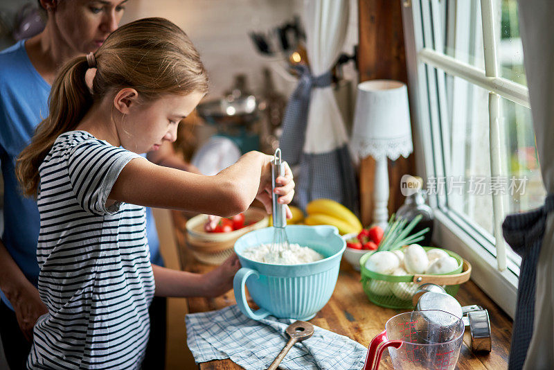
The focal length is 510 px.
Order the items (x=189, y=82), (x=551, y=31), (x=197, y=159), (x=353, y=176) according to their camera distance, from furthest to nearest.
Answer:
(x=197, y=159)
(x=353, y=176)
(x=189, y=82)
(x=551, y=31)

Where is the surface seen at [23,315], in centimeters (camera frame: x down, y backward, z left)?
(29, -112, 55)

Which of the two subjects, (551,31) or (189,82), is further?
(189,82)

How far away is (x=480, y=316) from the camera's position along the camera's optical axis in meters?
0.91

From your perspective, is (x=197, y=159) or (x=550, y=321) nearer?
(x=550, y=321)

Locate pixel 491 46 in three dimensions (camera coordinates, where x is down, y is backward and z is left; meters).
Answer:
(-0.25, -0.94, -0.40)

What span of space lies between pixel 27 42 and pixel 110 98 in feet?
1.45

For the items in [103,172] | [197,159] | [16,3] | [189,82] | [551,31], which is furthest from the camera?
[16,3]

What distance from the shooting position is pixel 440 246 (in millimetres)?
1351

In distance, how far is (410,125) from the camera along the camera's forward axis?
1.44m

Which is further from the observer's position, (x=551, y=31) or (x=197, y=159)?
(x=197, y=159)

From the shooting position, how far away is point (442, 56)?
1.21 metres

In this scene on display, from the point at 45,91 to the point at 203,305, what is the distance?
1.99ft

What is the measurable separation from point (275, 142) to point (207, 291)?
1.10 meters

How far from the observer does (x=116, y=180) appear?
0.77 meters

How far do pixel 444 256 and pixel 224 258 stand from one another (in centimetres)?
60

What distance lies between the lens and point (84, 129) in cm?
91

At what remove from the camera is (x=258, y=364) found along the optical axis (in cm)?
91

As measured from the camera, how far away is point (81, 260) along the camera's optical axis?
2.92 ft

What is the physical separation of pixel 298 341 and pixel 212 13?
232 cm

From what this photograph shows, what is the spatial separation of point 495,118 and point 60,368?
37.3 inches

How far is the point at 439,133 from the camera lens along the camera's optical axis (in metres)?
1.38

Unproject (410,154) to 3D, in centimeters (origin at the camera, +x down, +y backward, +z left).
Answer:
(-9, -146, -38)
